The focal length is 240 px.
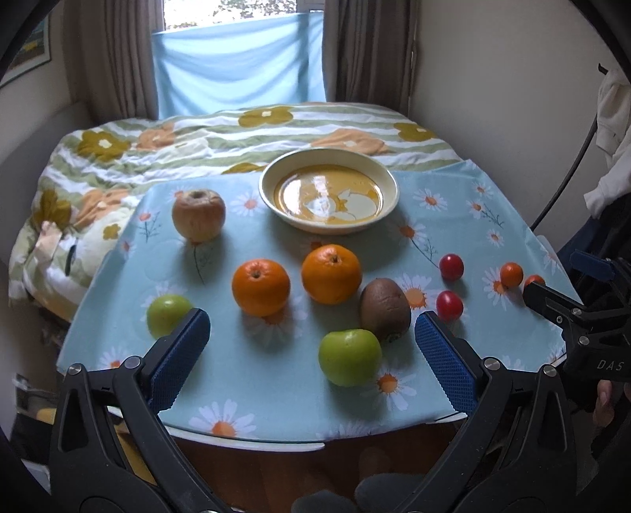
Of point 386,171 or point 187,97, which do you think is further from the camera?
point 187,97

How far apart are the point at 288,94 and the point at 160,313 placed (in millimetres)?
1593

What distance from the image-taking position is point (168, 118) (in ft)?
3.432

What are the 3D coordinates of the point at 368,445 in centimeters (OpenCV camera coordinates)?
(4.6, 17.3, 14.8)

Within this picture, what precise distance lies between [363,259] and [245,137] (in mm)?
834

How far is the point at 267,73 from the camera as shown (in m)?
1.260

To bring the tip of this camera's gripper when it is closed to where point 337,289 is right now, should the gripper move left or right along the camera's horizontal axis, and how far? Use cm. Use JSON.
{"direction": "right", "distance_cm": 2.2}

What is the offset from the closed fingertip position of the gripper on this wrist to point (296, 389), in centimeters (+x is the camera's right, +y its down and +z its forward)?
(-1.5, 9.5, 5.4)

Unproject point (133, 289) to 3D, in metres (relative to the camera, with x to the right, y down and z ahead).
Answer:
(-0.230, 0.062, 0.243)

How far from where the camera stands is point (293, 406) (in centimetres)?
17.3

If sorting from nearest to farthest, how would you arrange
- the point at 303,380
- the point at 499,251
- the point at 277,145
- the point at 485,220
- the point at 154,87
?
the point at 303,380 → the point at 499,251 → the point at 485,220 → the point at 277,145 → the point at 154,87

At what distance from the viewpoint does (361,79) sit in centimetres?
126.0

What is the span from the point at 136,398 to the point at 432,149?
1.023 meters

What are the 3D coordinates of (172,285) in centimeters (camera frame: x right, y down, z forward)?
(-17.0, 5.3, 25.4)

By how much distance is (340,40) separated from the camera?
1.066 meters

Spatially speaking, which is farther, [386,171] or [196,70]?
[196,70]

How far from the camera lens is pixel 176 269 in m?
0.269

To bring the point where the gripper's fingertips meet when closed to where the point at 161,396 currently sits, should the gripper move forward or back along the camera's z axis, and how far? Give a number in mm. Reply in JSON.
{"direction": "back", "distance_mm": 73}

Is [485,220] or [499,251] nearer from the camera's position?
[499,251]

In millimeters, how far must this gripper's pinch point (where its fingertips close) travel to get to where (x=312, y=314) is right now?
113

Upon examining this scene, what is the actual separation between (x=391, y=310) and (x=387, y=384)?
0.071 m

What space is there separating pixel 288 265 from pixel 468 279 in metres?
0.227

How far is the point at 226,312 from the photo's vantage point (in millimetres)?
235

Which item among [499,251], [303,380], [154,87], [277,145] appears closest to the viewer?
[303,380]

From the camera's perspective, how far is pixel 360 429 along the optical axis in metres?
0.156

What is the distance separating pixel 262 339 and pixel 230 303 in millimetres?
54

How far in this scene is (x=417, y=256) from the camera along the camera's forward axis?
0.288 meters
